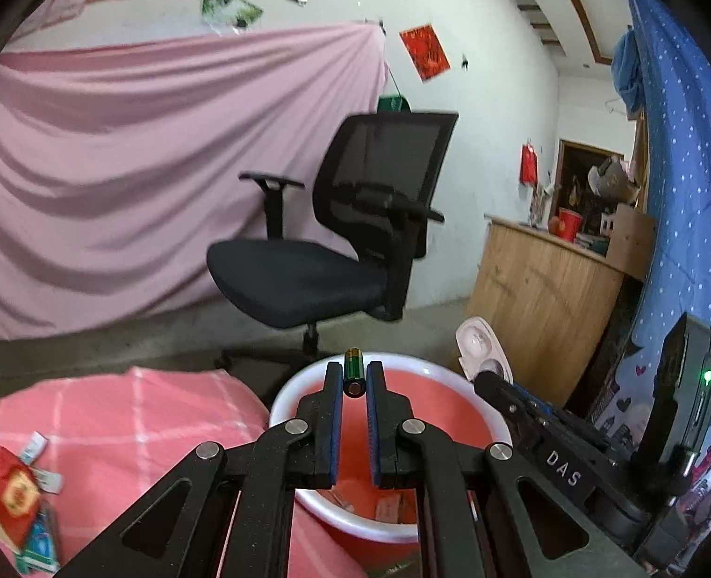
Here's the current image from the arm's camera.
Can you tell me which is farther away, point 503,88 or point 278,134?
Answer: Point 503,88
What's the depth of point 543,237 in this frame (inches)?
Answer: 22.9 inches
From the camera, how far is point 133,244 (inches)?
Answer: 27.6 inches
